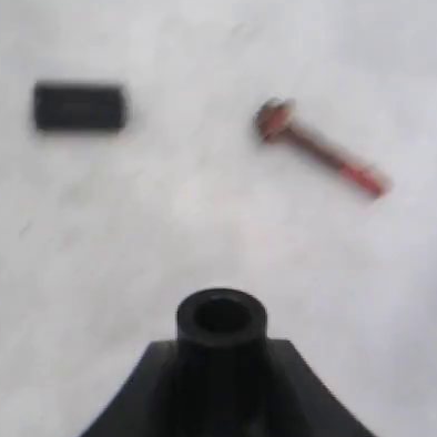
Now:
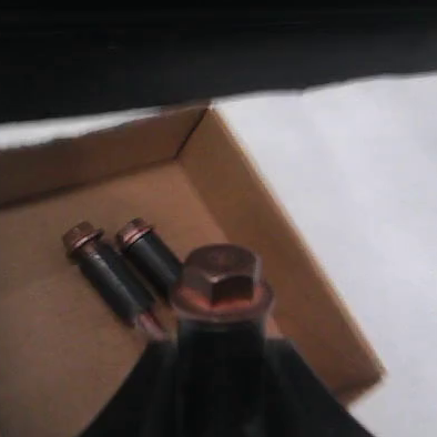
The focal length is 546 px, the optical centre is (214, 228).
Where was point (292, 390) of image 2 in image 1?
on the gripper
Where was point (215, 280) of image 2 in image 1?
moved
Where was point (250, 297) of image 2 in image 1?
moved
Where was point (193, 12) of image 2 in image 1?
out of view
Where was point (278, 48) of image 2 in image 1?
out of view
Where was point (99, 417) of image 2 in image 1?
on the gripper
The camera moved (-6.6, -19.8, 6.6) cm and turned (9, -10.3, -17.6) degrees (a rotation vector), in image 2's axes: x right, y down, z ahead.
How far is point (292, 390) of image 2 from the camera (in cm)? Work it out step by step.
Same point in image 1: it moves with the camera, so can't triangulate
Estimated depth ~ 9.2 cm
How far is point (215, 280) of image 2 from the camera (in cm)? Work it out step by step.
Same point in image 1: it moved, so can't triangulate
Estimated depth ~ 9.2 cm
